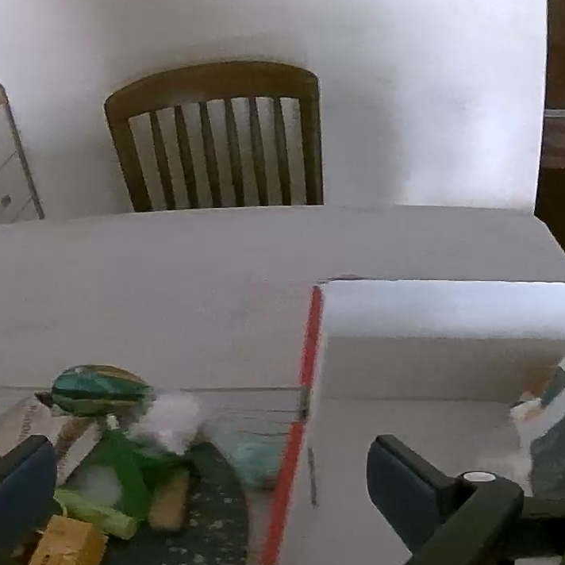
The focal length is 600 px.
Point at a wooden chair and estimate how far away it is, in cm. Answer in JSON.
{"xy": [218, 140], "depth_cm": 127.3}
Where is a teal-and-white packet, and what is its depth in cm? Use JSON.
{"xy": [563, 421], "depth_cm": 32.2}
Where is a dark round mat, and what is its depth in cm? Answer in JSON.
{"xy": [209, 536], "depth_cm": 36.9}
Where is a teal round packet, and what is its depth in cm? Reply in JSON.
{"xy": [100, 389], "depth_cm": 43.3}
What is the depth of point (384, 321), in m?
0.391
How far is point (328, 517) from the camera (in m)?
0.363
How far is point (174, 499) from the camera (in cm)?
37.8
